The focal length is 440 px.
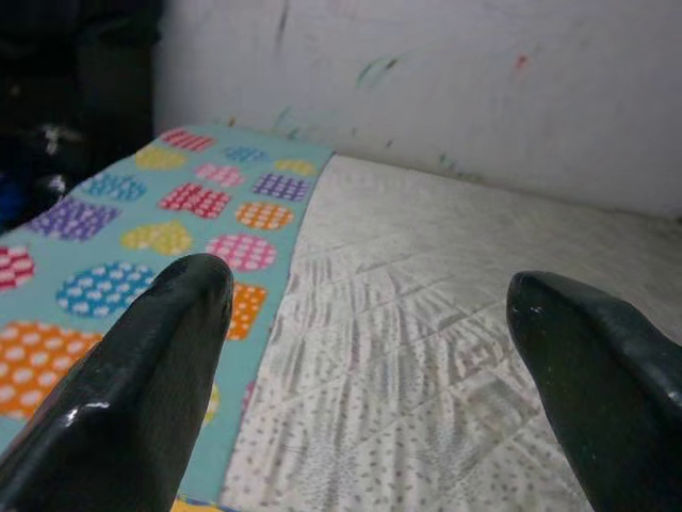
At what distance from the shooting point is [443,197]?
1.245 meters

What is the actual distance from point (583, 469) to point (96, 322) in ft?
2.071

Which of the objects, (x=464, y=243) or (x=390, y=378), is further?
(x=464, y=243)

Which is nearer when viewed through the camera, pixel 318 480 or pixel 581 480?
pixel 581 480

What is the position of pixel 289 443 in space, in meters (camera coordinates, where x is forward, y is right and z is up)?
(0.479, -0.063, -0.205)

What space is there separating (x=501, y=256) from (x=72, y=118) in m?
1.091

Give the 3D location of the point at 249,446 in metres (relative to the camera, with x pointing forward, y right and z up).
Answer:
(0.466, -0.104, -0.203)

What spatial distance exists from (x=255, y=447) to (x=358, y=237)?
0.543 m

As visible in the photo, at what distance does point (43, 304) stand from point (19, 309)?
0.026 metres

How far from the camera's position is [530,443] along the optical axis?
53.9 centimetres

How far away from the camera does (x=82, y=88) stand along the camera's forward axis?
3.365ft

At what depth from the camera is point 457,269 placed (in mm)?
892

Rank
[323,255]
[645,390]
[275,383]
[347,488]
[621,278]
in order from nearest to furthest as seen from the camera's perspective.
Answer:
[645,390]
[347,488]
[275,383]
[323,255]
[621,278]

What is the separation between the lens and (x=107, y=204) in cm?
84.2

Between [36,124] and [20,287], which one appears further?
[36,124]

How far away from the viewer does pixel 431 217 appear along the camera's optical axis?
1102mm

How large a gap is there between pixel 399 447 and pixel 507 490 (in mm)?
125

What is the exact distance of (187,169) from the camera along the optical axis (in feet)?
3.409

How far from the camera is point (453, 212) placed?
1.161 metres

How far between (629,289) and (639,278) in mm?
94

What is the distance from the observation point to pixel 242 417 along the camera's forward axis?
0.494 m

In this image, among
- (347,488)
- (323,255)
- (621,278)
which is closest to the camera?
(347,488)

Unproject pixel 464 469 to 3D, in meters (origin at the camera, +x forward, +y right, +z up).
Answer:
(0.489, 0.133, -0.240)
